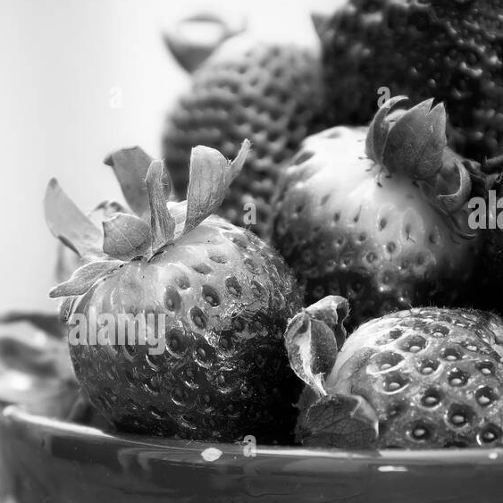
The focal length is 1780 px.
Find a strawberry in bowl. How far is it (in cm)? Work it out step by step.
Position in the image: (178, 307)
Opposite edges: (116, 155), (230, 439)
Size in pixels = sqrt((230 - 116)^2 + (439 - 155)^2) = 306 px
Physical size ≈ 3.4 cm
Depth = focal length * physical size / size in pixels = 1780 * 3.4 / 306 = 19.8 cm
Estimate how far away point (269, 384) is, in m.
0.20
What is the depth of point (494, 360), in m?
0.19
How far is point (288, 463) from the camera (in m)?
0.19
